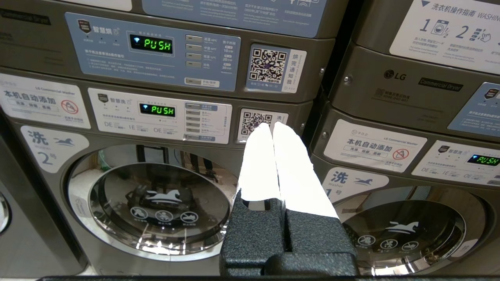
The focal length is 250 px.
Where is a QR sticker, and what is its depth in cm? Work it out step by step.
Position in the image: (268, 59)
Edge pixels: (250, 63), (284, 68)
Span in the image = sqrt((284 - 250)^2 + (68 - 63)^2) = 34 px
Real span: about 6.2 cm
Depth = focal length * real span / span in the image = 250 * 6.2 / 34 = 45.6 cm
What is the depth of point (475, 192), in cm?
63.9
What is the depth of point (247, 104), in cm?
51.4
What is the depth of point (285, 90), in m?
0.498
